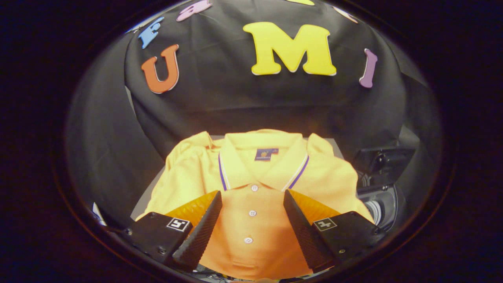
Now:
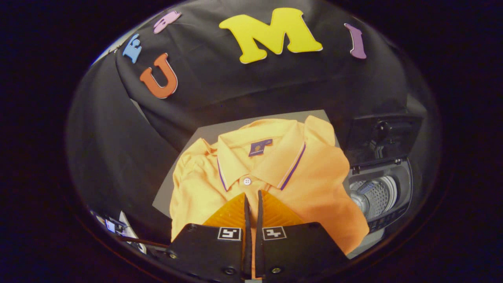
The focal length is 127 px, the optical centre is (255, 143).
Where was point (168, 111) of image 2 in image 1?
[159, 108]
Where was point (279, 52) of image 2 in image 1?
[294, 69]
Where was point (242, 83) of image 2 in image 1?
[245, 95]
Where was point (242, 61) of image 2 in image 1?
[253, 71]
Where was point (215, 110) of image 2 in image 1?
[209, 118]
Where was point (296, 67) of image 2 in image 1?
[305, 88]
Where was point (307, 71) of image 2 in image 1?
[313, 95]
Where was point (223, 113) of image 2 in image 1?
[215, 123]
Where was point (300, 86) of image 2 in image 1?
[302, 108]
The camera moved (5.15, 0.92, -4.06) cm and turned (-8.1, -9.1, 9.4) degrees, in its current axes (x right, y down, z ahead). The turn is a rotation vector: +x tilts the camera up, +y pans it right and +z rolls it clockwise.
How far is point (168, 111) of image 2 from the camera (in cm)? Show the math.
Same point in image 1: (159, 108)
Lens distortion: too large to triangulate
Depth ≈ 66.9 cm
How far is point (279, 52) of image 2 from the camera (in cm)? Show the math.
Same point in image 1: (294, 69)
Lens distortion: too large to triangulate
Depth ≈ 37.5 cm
